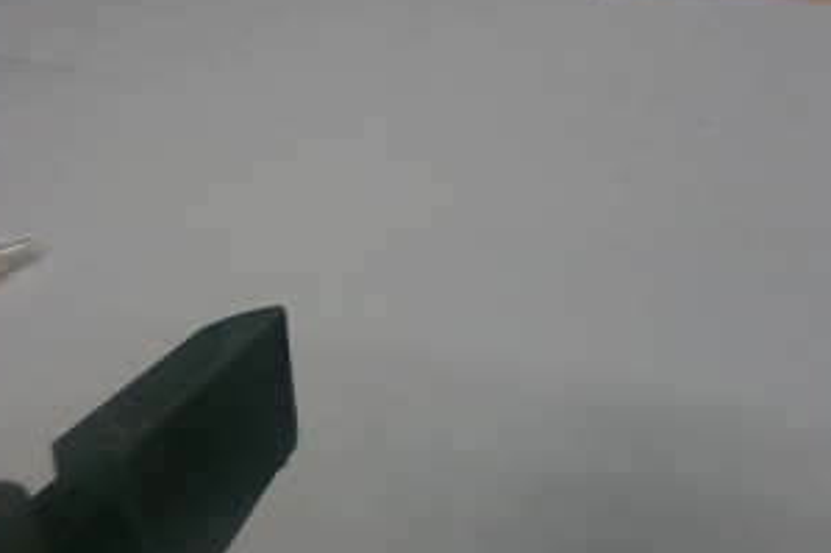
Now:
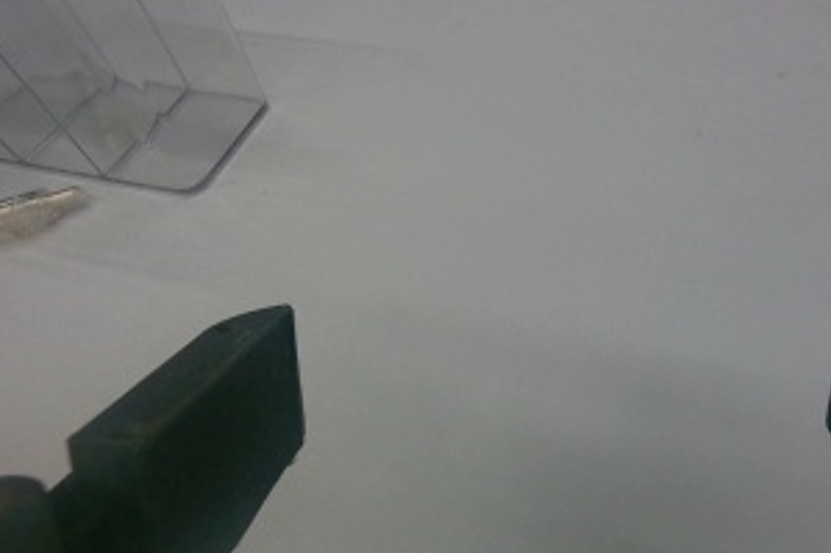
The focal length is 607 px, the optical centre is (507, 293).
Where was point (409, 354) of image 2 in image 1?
[351, 393]
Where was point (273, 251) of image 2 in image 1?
[222, 298]
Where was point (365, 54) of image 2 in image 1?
[315, 106]
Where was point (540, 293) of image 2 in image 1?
[476, 331]
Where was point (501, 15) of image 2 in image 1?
[445, 68]
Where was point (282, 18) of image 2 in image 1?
[235, 72]
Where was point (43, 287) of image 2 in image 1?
out of view
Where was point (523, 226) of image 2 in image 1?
[461, 268]
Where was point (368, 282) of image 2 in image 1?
[313, 325]
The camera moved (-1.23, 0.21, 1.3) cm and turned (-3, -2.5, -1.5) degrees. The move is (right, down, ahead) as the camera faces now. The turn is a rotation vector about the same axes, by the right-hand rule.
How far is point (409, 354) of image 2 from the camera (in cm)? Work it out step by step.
Match in image 1: (351, 393)
Lens distortion: small
Corrected for the turn = (351, 393) rotated by (3, 2.5, 1.5) degrees = (378, 356)
Disparity in x = 378 − 409 = -31 px
Pixels from centre = 378 − 507 = -129 px
Depth = (focal length × move right − pixels from centre × move ahead) / disparity = (607 × (-1.23) − (-129) × 1.3) / (-31) = (-746.61 − (-167.7)) / (-31) = -578.91 / (-31) = 18.7 cm
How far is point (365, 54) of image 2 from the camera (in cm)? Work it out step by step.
Match in image 1: (315, 106)
Lens distortion: small
Corrected for the turn = (315, 106) rotated by (3, 2.5, 1.5) degrees = (346, 69)
Disparity in x = 346 − 365 = -19 px
Pixels from centre = 346 − 507 = -161 px
Depth = (focal length × move right − pixels from centre × move ahead) / disparity = (607 × (-1.23) − (-161) × 1.3) / (-19) = (-746.61 − (-209.3)) / (-19) = -537.31 / (-19) = 28.3 cm
